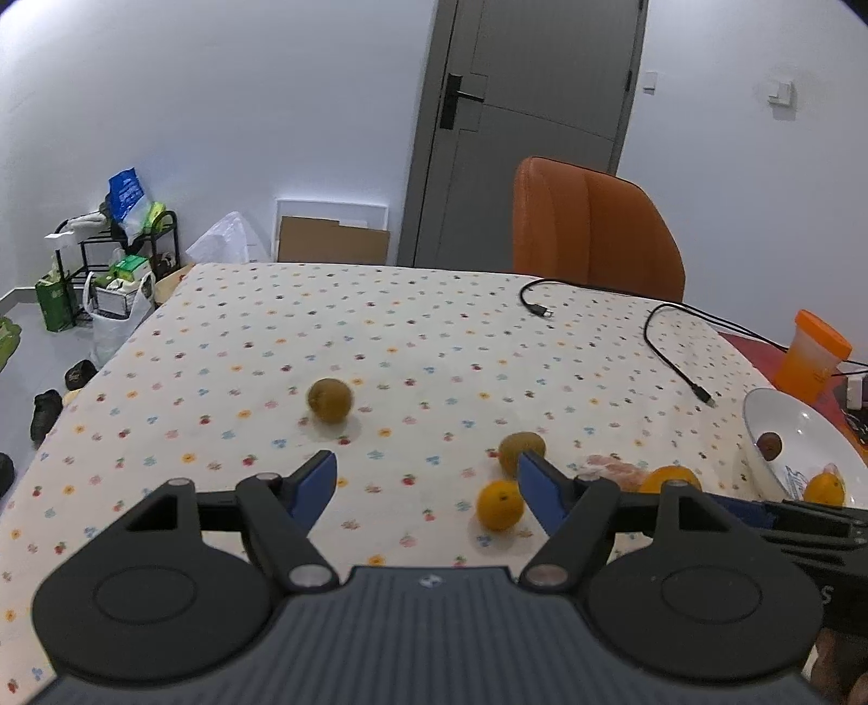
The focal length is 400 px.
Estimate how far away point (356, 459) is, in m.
0.218
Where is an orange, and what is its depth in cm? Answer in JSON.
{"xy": [498, 502], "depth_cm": 18.4}
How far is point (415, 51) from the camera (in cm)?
119.3
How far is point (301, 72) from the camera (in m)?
1.187
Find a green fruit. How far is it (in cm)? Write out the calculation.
Location: (330, 397)
Edges: (307, 401), (352, 401)
Apparent size = 352 - 307 = 45 px
Actual size ~ 2.7 cm
Depth = focal length * actual size / apparent size = 400 * 2.7 / 45 = 24.0 cm
